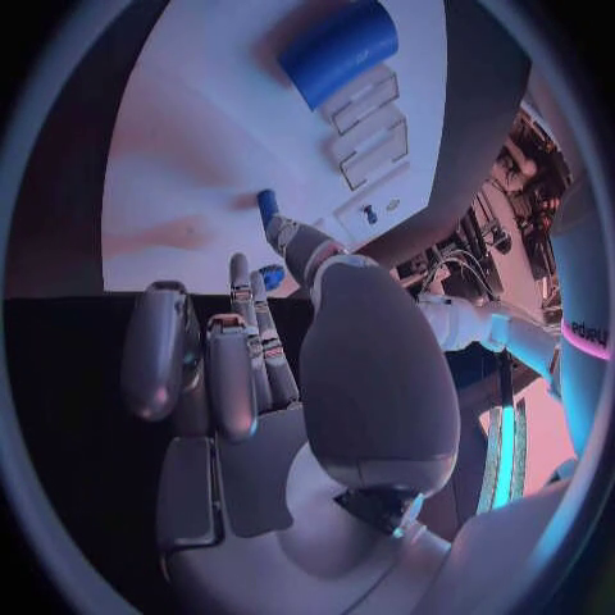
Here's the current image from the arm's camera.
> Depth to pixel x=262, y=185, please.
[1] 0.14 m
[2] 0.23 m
1
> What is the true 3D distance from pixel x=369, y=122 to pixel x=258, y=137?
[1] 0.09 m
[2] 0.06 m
1
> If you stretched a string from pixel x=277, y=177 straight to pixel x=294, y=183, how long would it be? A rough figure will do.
0.02 m.
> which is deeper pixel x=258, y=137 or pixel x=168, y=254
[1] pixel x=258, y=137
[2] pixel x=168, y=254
2
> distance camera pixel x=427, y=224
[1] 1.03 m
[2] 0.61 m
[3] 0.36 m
3
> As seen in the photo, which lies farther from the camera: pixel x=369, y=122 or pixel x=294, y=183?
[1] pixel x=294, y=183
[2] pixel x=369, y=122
1
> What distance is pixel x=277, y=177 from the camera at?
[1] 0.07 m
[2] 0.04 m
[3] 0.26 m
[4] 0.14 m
4
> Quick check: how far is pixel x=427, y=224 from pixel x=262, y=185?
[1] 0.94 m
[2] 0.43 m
2
